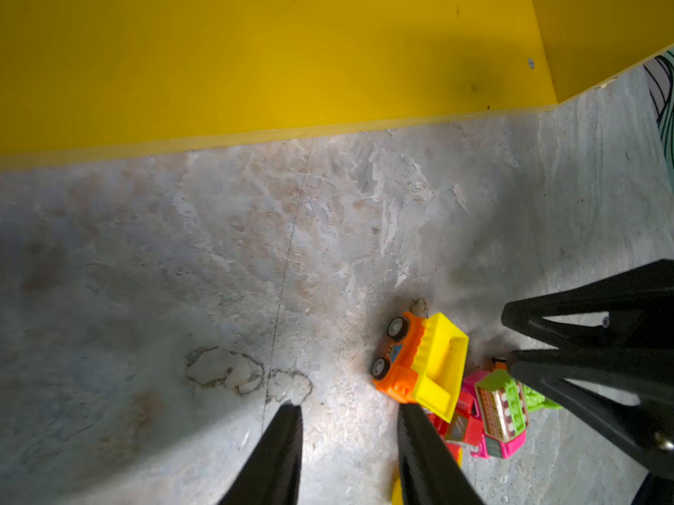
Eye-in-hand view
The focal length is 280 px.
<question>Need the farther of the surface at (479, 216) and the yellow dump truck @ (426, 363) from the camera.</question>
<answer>surface at (479, 216)</answer>
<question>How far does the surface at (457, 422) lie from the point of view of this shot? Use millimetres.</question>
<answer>143</answer>
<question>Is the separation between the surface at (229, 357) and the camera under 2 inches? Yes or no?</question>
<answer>No.</answer>
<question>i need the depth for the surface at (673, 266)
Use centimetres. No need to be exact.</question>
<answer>14</answer>
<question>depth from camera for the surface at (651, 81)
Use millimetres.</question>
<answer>430</answer>
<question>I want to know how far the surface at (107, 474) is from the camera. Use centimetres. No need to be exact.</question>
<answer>11</answer>
